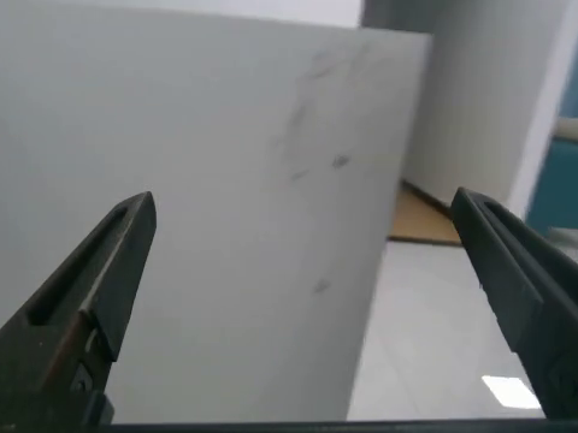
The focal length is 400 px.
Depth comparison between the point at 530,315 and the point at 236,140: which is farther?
The point at 236,140.
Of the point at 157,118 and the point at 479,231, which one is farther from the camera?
The point at 157,118.
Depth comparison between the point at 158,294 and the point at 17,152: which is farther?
The point at 158,294.
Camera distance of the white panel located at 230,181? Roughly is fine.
39 cm.
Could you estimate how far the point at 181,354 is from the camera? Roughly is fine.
42 cm.
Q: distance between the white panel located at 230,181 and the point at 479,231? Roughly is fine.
30 cm.
